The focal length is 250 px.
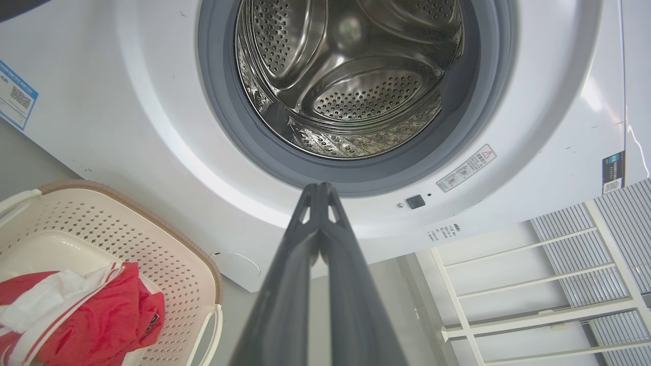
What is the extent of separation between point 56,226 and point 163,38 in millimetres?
342

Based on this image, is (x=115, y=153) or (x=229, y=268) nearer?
(x=115, y=153)

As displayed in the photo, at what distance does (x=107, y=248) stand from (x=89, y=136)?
191mm

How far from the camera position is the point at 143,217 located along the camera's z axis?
37.7 cm

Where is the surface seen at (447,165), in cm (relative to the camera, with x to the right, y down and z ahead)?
(17.0, -1.3, 34.2)

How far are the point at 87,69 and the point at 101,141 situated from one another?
0.363 ft

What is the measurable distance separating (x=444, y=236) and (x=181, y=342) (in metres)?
0.45

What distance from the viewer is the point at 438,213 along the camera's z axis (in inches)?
15.06

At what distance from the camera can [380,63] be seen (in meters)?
0.65

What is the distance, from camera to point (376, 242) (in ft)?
1.39

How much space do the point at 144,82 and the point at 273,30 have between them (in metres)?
0.42

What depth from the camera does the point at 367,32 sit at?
60.4 cm

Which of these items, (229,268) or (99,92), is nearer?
(99,92)

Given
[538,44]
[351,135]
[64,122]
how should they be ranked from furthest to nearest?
[351,135] → [64,122] → [538,44]

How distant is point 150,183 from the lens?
1.323 feet

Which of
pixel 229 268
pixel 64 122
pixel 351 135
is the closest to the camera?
pixel 64 122

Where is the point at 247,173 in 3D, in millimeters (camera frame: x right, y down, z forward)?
(-120, -3, 391)

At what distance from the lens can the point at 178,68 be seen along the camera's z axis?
11.83 inches

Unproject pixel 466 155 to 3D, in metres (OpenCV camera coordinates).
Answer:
(0.188, -0.026, 0.328)

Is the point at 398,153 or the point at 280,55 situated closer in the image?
the point at 398,153

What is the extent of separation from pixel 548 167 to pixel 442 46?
414mm

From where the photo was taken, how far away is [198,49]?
0.935 ft

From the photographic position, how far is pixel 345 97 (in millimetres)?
726
